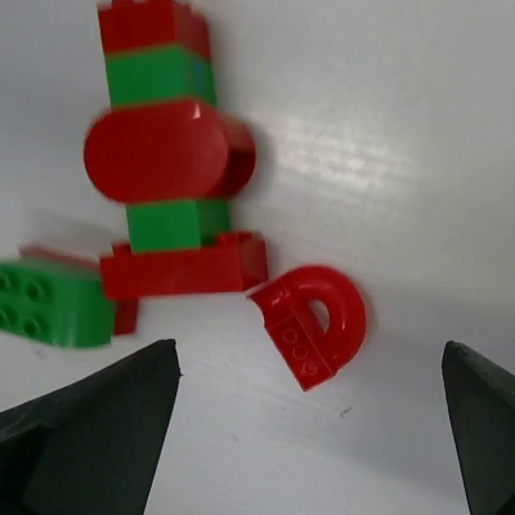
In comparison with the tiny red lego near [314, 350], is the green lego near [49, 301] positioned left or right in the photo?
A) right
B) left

B

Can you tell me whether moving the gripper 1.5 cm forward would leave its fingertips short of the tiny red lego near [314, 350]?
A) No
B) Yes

B

